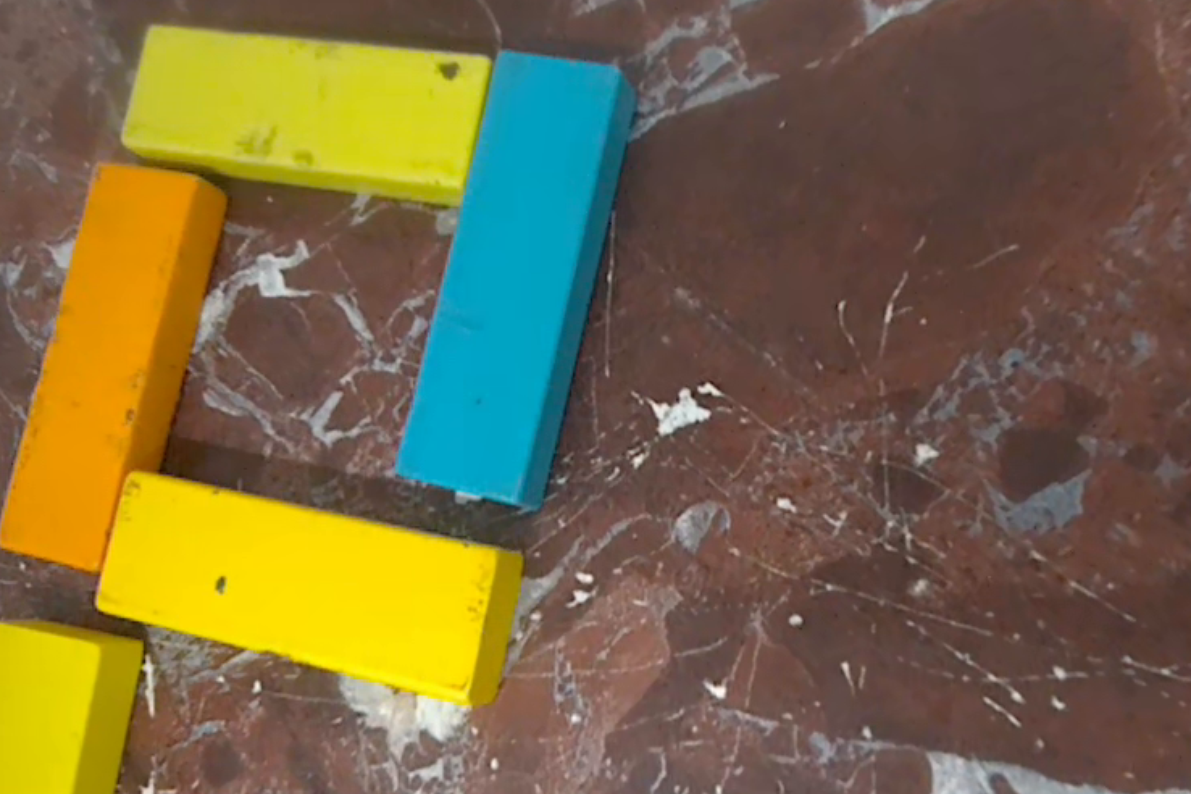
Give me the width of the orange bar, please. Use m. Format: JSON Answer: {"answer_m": 0.032}
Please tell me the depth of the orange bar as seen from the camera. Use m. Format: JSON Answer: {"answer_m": 0.250}
